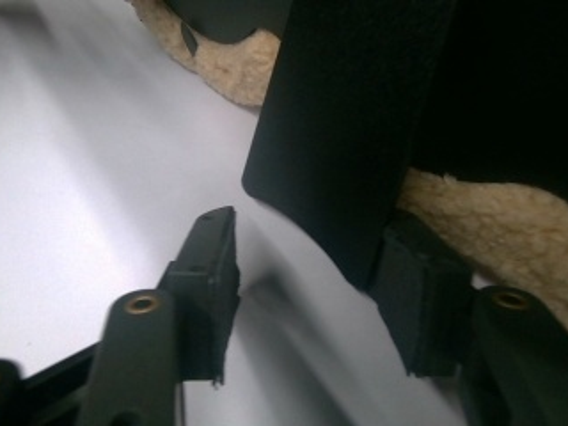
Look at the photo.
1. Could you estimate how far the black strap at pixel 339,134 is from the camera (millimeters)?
82
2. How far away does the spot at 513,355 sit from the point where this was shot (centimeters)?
5.5
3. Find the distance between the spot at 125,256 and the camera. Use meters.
0.122
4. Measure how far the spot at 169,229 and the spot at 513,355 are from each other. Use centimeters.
10.0
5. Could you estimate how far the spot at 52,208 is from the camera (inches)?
5.3
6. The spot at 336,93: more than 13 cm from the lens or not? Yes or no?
no
